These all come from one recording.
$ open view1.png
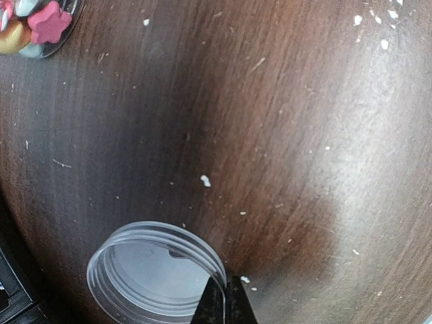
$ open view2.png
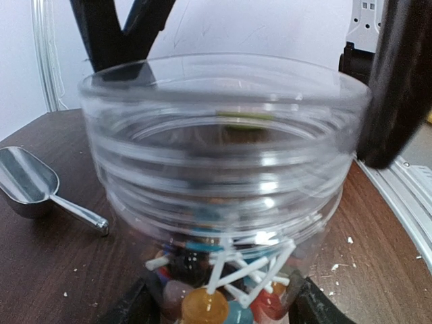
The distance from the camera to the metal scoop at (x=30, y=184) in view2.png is 7 in.
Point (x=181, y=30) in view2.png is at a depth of 19 in.
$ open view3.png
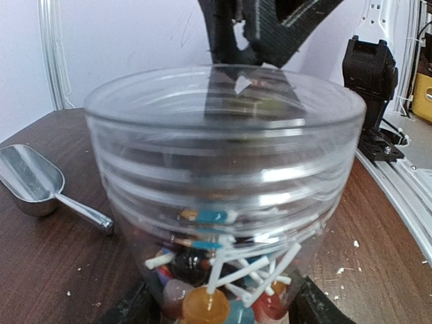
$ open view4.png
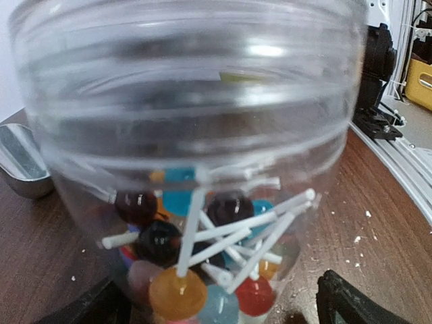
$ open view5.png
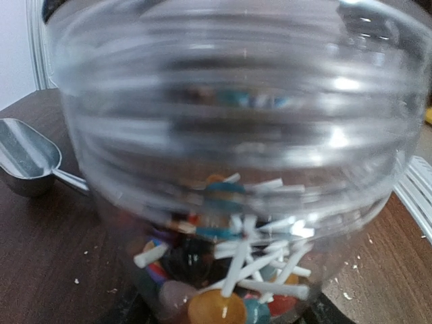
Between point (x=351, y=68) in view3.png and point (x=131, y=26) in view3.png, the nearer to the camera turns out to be point (x=351, y=68) in view3.png.
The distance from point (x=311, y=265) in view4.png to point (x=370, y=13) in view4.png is 14 in.
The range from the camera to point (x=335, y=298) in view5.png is 4 in.
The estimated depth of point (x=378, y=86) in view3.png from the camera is 10 in.
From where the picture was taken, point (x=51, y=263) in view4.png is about 4 in away.
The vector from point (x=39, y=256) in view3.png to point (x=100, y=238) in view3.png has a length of 2 in.
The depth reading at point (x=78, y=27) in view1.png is 3 in.
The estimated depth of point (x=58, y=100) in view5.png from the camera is 15 in.
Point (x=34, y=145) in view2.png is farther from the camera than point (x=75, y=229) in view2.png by 6 in.
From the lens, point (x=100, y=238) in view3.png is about 6 in away.
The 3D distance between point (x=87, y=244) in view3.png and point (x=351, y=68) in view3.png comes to 15 in.
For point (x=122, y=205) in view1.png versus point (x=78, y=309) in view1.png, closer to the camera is point (x=122, y=205) in view1.png.
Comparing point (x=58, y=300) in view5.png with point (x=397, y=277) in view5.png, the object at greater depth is point (x=397, y=277) in view5.png.
